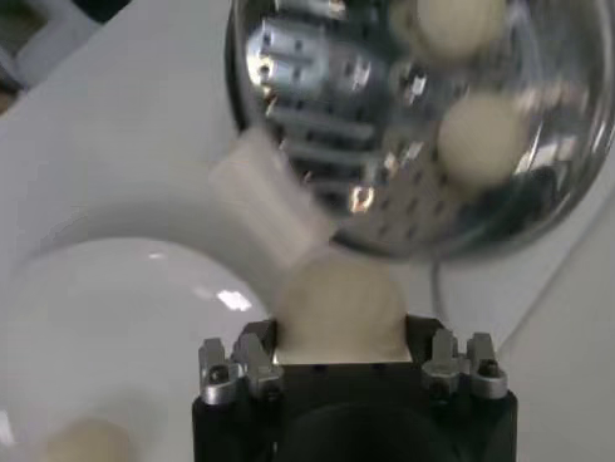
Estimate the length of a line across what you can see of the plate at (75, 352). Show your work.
Real size ≈ 17.8 cm
Edge pixels: (98, 241), (99, 418)
Apparent size = √((99 - 98)² + (418 - 241)²) = 177 px
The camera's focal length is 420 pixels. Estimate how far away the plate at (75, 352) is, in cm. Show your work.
Distance = focal length · real size / apparent size = 420 · 17.8 / 177 = 42.2 cm
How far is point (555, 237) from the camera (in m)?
0.57
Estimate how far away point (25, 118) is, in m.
0.40
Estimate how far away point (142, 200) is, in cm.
42.6
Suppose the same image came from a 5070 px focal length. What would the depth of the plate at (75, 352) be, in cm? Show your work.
Distance = focal length · real size / apparent size = 5070 · 17.8 / 177 = 509.9 cm
